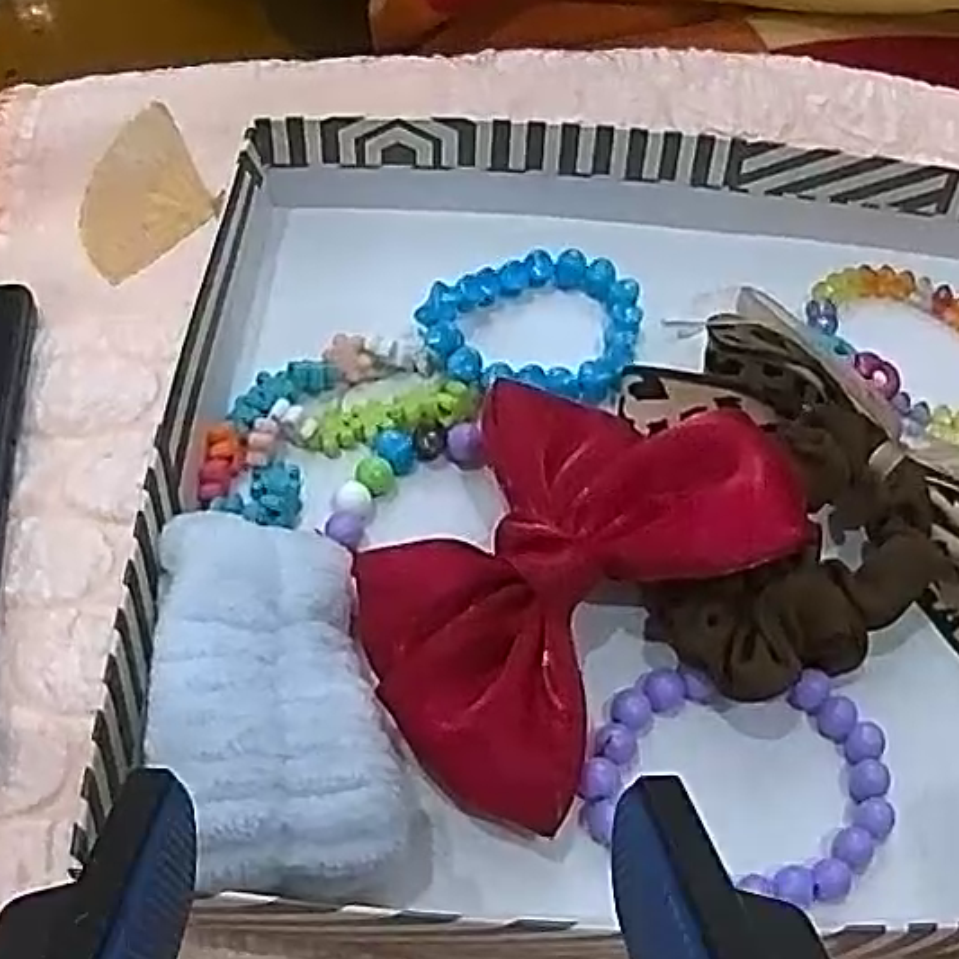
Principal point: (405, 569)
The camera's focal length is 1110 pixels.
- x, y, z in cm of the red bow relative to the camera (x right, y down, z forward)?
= (3.4, 0.2, 23.9)
